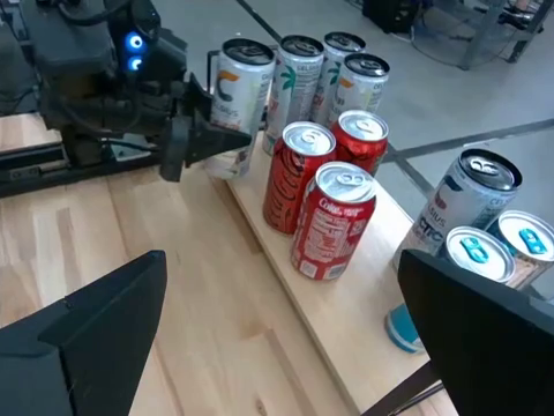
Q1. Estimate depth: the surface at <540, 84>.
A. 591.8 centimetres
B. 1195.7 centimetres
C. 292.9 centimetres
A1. C. 292.9 centimetres

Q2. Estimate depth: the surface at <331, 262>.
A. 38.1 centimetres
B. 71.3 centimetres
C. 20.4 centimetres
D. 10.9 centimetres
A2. A. 38.1 centimetres

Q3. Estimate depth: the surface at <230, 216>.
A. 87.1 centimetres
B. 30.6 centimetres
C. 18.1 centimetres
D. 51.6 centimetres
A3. D. 51.6 centimetres

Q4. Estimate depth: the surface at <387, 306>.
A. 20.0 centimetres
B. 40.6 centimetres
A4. B. 40.6 centimetres

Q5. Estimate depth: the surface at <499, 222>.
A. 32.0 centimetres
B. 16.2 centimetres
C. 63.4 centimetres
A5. A. 32.0 centimetres

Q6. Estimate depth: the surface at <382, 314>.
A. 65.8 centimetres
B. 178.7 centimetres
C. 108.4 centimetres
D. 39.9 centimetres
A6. D. 39.9 centimetres

